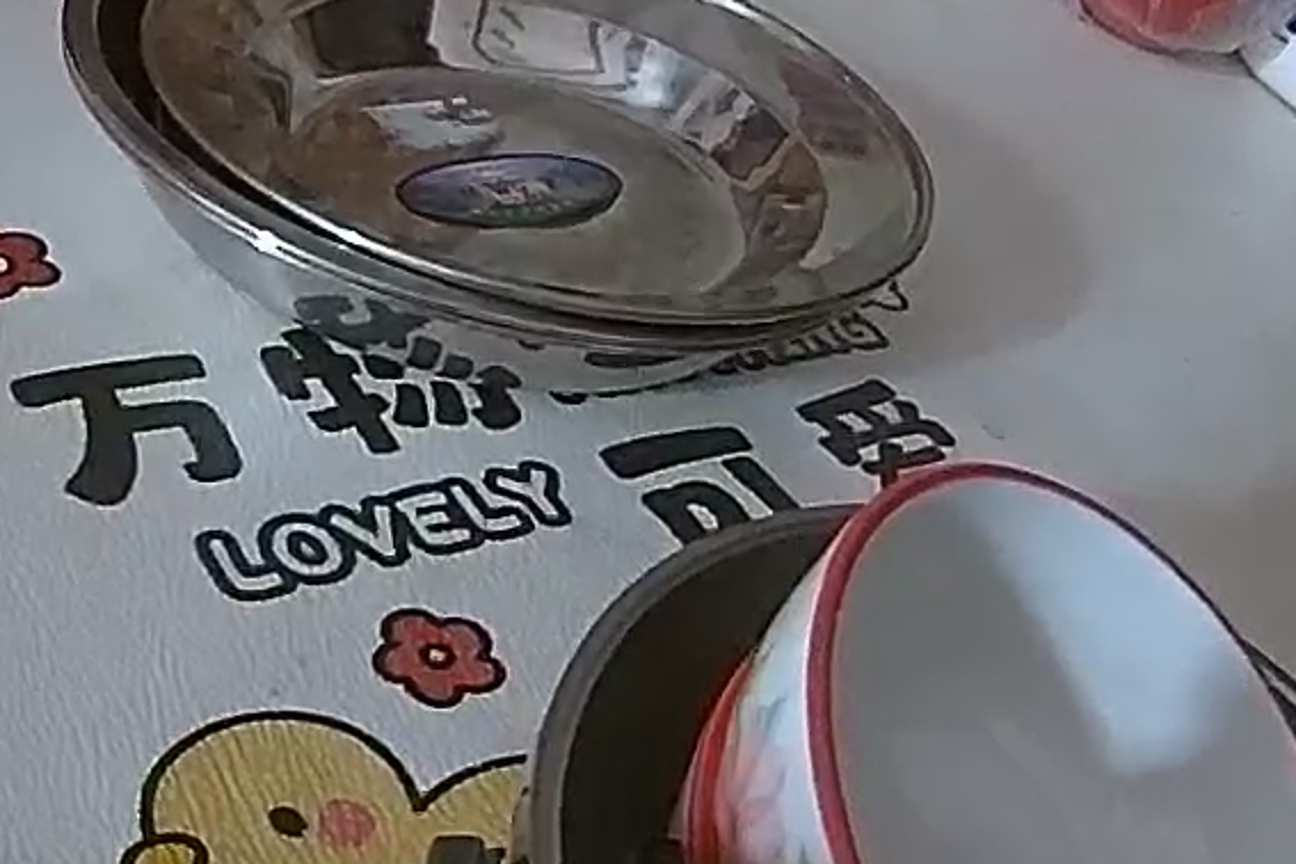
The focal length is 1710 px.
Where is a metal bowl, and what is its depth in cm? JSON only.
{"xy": [547, 124], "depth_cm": 35.9}
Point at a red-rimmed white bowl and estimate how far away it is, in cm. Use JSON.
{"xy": [1004, 755], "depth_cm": 18.8}
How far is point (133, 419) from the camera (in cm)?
26.3
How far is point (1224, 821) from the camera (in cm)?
18.5
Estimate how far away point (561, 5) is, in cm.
37.7
